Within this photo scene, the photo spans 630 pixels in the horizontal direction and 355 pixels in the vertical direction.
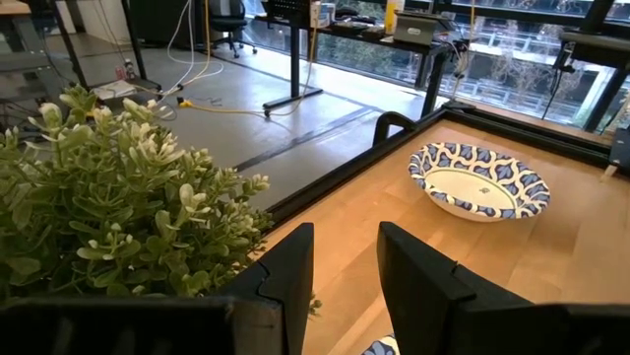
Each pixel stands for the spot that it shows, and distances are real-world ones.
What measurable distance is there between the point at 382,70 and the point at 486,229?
3.393m

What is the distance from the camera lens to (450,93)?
2.844m

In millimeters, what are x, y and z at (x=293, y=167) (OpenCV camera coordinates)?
(-152, -86, 2025)

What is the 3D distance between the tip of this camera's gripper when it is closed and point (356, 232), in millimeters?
290

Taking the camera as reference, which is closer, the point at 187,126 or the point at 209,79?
the point at 187,126

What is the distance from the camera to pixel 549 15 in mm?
2691

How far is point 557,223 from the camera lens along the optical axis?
0.427 m

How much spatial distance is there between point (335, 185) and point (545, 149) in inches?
17.31

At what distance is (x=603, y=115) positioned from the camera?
200.8 centimetres

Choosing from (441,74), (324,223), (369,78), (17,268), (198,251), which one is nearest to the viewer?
(17,268)

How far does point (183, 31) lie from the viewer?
11.576ft

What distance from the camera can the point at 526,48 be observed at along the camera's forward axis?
2.857 meters

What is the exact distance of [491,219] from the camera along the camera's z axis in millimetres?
414

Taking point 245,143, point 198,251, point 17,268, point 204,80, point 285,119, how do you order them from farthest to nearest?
point 204,80
point 285,119
point 245,143
point 198,251
point 17,268

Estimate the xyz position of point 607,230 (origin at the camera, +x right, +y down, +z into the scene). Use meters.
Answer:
(0.387, 0.066, 0.420)

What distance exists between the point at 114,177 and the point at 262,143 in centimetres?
218.1

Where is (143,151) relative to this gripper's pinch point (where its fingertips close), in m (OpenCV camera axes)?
(-0.076, -0.030, 0.010)

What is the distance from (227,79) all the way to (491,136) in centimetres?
315.8

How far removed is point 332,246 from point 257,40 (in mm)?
3981

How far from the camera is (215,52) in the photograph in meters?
3.951

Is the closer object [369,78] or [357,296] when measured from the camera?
[357,296]

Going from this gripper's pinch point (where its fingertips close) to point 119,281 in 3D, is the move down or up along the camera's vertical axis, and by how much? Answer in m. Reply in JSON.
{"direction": "down", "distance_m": 0.020}

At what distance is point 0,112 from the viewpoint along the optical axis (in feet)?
7.150

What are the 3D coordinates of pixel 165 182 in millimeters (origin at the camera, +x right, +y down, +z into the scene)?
(-65, 1, 136)

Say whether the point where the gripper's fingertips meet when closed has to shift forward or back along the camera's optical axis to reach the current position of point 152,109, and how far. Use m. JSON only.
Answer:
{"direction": "forward", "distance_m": 0.036}

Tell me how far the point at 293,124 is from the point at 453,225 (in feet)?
7.270

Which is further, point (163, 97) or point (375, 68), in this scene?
point (375, 68)
